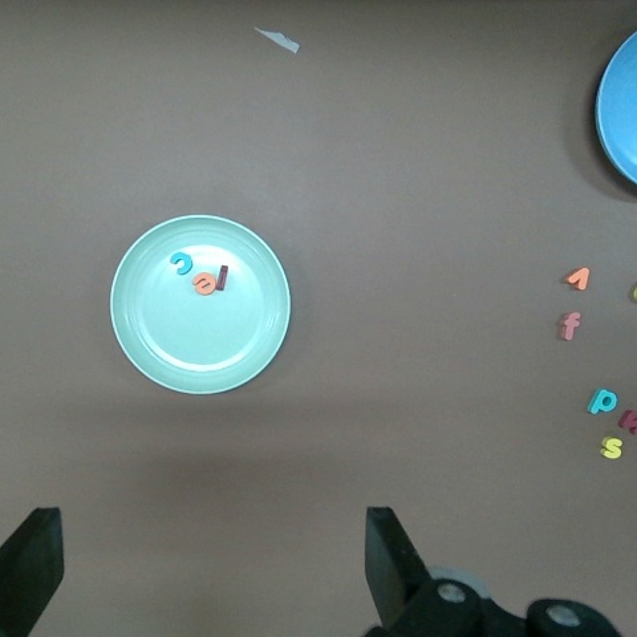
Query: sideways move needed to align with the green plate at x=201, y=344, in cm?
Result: left: 4.4
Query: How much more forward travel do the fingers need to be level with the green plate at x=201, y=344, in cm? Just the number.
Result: 42.4
